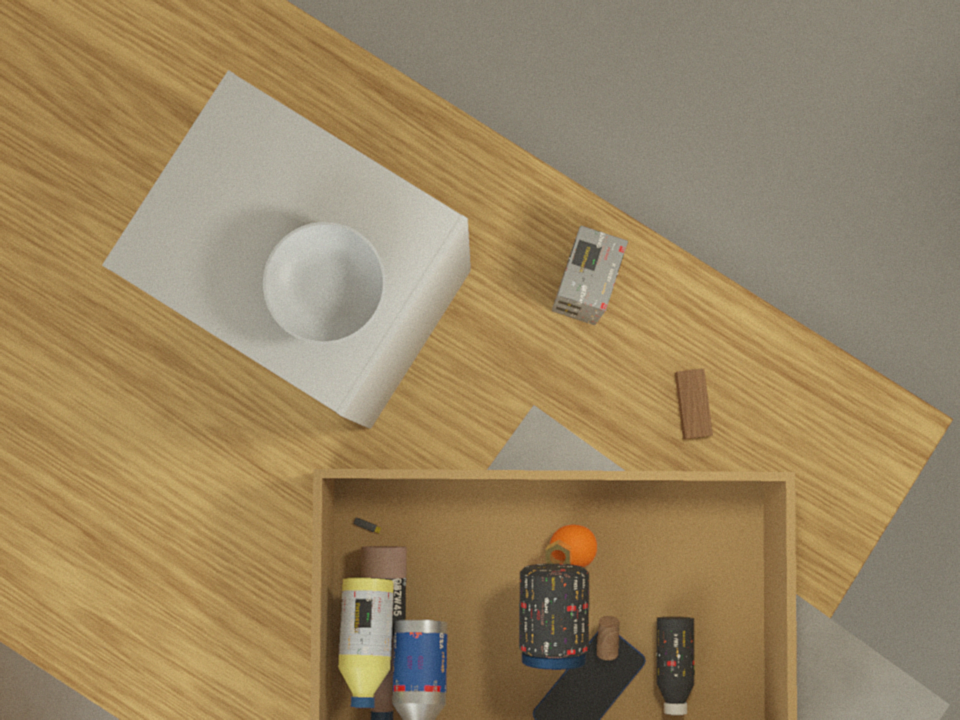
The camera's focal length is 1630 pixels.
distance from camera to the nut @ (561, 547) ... 2.11 meters.
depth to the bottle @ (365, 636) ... 2.05 meters.
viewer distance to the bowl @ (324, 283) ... 1.77 meters.
